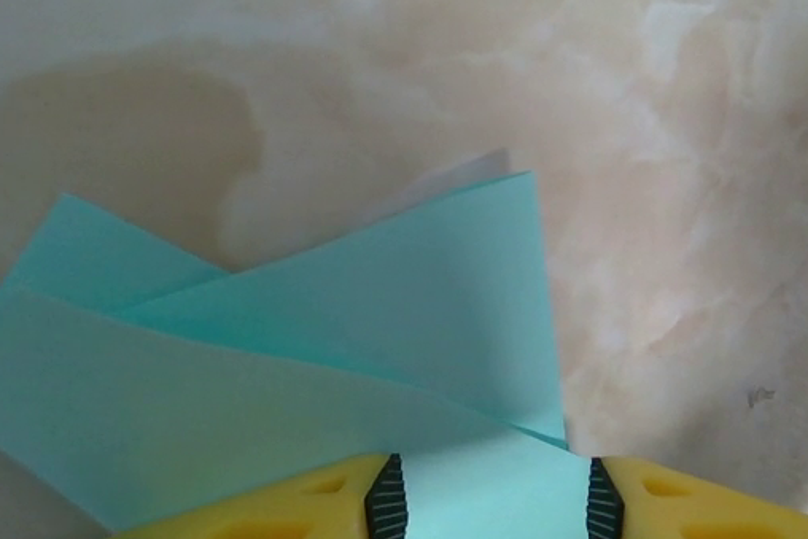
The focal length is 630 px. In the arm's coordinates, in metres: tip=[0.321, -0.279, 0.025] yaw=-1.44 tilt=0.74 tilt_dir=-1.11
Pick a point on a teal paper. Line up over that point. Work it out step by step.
Teal paper: at (147, 425)
Going straight down, the gripper lands at: (454, 457)
Offset right in the picture ≈ -0.043 m
Offset up in the picture ≈ 0.020 m
Picture right, in the arm's axes = (cos(yaw), sin(yaw)) = (cos(-1.44), sin(-1.44)) = (0.130, -0.991)
Picture up, in the arm's axes = (-sin(yaw), cos(yaw)) = (0.991, 0.130)
Move = offset right · picture right + offset up · picture up = -0.043 · (0.130, -0.991) + 0.020 · (0.991, 0.130) = (0.014, 0.045) m
Goal = tip + move = (0.321, -0.279) + (0.014, 0.045) = (0.335, -0.234) m
Length of the move = √(0.014² + 0.045²) = 0.047 m
Lined up before the move (within 0.02 m)? 0.047 ≥ 0.02, so no
